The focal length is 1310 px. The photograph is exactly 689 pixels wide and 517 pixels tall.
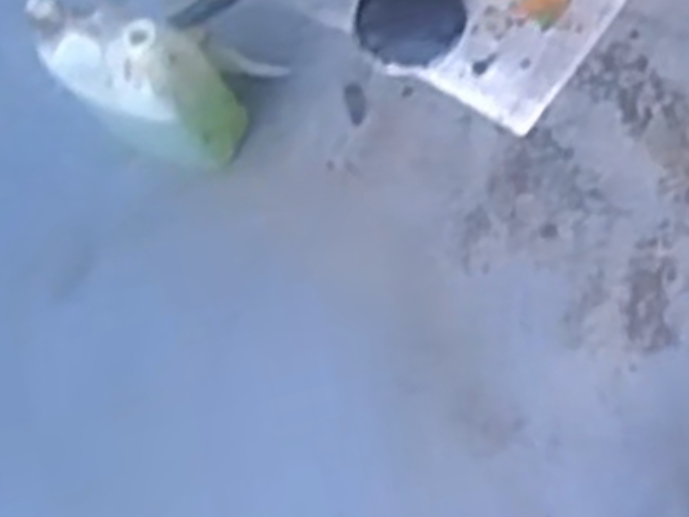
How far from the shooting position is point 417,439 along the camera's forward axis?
5.358ft

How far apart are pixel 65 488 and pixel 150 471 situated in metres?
0.109

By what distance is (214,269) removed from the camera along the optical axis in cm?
180.0

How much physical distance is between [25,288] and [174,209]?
0.216 metres

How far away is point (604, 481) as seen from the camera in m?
1.540

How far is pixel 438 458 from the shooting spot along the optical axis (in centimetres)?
161.6

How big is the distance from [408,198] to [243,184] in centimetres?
22.8

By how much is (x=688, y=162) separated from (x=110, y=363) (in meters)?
0.791

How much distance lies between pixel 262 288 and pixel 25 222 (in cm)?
35.4

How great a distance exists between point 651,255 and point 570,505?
0.345 m

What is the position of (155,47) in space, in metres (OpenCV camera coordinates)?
(-0.221, -0.255, 1.640)

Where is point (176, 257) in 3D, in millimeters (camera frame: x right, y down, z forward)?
(-215, -3, 1819)

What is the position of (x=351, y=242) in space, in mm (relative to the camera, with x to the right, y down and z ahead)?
(13, -22, 1766)

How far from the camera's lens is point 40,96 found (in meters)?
1.968

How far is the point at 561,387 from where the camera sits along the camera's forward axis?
63.14 inches

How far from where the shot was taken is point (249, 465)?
1689 millimetres

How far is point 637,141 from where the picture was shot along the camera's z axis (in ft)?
5.669

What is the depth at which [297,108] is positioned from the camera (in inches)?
72.95
